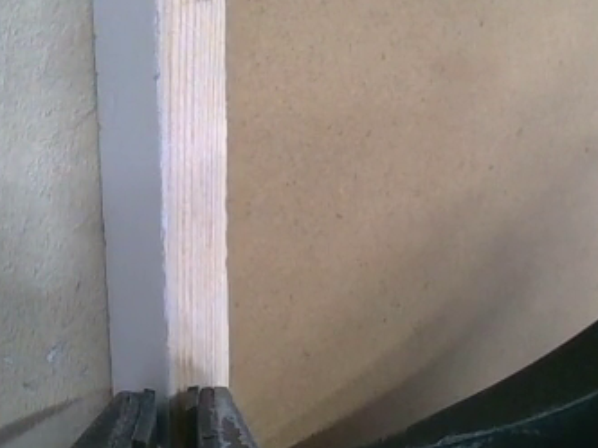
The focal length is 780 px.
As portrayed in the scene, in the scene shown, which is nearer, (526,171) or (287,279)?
(287,279)

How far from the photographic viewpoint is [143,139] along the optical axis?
13.9 cm

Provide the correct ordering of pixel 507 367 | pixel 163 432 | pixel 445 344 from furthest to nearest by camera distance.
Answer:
pixel 507 367 > pixel 445 344 > pixel 163 432

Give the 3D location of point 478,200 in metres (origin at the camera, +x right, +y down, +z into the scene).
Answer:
(0.052, -0.007, 0.239)

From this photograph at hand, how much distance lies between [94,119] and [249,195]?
4.0 cm

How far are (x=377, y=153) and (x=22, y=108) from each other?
0.314 feet

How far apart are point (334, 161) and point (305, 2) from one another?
3.7 cm

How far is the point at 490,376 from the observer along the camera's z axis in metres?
0.26

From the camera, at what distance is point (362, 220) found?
20.0cm

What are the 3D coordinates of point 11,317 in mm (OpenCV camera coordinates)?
(-53, 17, 138)

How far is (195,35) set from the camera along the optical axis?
0.14 metres

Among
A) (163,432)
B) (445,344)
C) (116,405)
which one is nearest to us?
(116,405)

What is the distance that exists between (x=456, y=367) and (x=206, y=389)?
0.13m

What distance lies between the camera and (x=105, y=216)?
0.486ft

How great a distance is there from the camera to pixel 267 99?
0.17 metres

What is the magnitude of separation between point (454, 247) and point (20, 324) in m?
0.14

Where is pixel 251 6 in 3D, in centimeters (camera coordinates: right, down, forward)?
(-1.1, -4.5, 16.5)

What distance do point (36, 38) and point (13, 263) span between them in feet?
0.13

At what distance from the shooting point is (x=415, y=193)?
215 mm

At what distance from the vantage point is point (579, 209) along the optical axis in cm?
28.7

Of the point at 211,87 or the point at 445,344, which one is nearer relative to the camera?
the point at 211,87

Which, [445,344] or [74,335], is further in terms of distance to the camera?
[445,344]

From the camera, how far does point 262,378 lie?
0.18 metres
